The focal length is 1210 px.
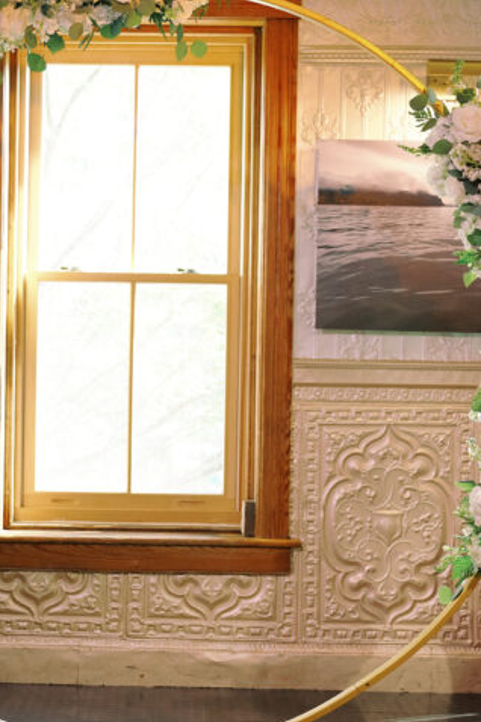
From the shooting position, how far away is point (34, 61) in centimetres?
327

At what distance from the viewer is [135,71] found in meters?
5.29

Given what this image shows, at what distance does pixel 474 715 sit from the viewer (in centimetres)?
489

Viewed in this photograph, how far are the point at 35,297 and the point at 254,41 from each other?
57.8 inches

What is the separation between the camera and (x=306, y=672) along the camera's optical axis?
5.15 m

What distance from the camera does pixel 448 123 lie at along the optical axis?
147 inches

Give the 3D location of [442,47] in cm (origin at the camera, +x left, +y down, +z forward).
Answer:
(-86, -133, 519)

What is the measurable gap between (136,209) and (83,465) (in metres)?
1.15

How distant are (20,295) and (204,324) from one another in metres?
0.82

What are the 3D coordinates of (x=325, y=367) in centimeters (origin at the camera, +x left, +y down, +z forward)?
(-36, 2, 517)

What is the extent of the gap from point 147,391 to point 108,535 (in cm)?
65

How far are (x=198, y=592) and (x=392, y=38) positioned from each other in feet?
8.16

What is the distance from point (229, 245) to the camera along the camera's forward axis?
17.5 feet

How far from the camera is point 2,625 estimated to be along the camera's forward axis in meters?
5.12

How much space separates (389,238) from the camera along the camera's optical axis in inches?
202

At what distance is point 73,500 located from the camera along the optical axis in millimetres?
5288

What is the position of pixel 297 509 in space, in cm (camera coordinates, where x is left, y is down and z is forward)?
(-24, 63, 516)

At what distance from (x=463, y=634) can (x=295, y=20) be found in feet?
8.79
